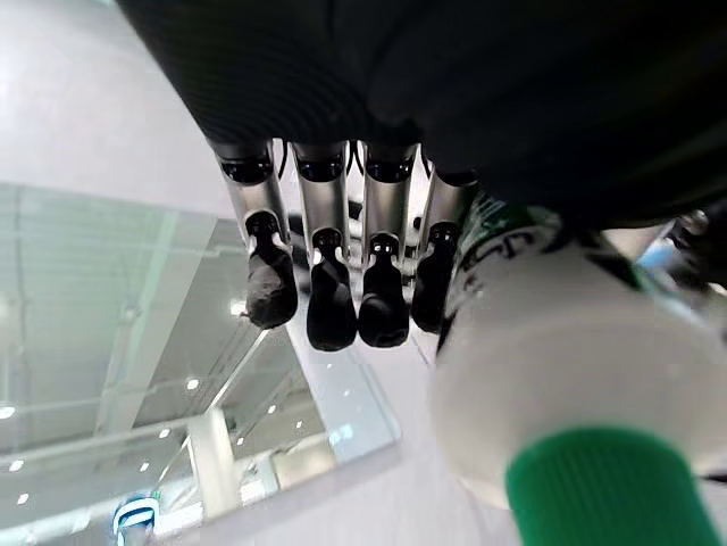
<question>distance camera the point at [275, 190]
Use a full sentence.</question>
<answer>In this image, the depth of the point at [275, 190] is roughly 0.123 meters.</answer>
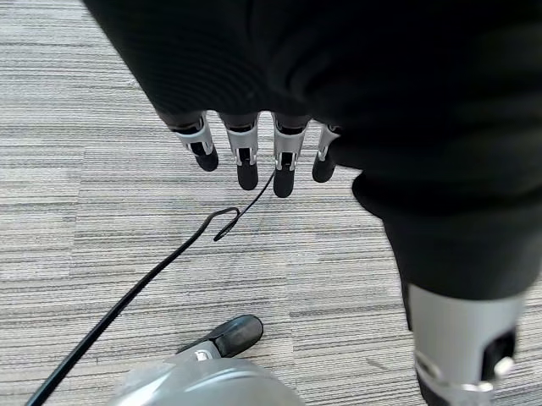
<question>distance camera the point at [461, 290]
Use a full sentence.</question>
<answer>In this image, the depth of the point at [461, 290] is roughly 0.070 meters.</answer>
